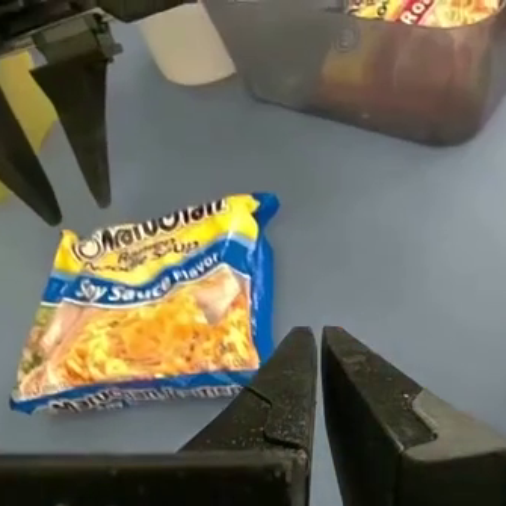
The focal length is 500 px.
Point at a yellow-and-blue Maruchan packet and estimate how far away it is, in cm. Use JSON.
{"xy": [153, 327], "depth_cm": 22.4}
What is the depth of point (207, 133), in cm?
36.3
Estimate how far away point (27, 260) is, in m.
0.332
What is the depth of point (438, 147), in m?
0.296
